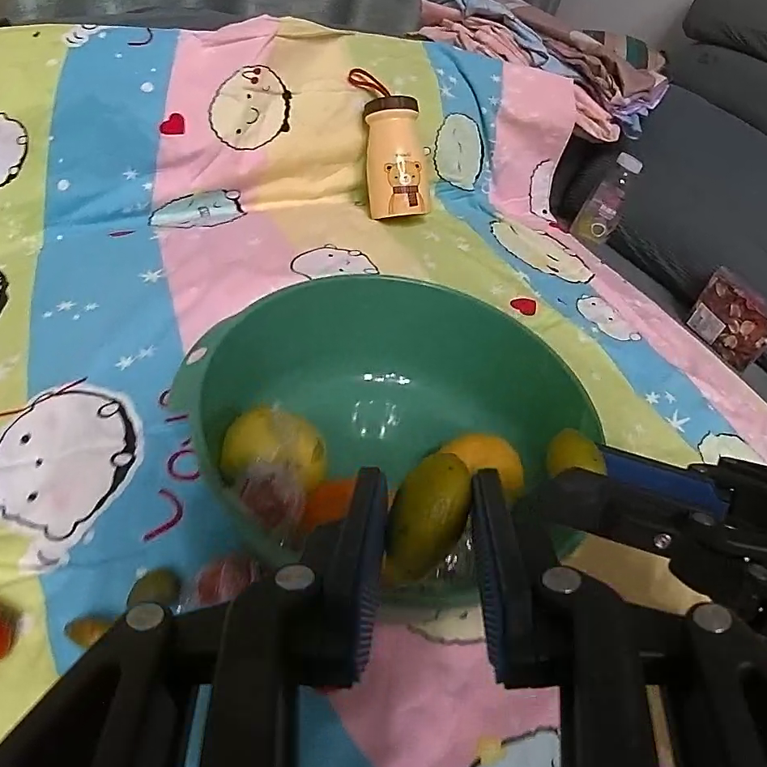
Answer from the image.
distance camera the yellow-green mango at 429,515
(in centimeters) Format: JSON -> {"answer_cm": 11.3}
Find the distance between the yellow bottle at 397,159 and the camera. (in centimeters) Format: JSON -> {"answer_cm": 50.9}
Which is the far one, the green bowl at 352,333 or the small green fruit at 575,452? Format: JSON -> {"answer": "green bowl"}
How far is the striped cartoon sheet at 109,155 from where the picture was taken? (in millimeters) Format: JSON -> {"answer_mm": 381}
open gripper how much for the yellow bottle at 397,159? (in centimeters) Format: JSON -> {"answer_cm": 6.4}
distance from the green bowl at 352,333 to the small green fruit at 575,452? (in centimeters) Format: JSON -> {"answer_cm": 19.4}
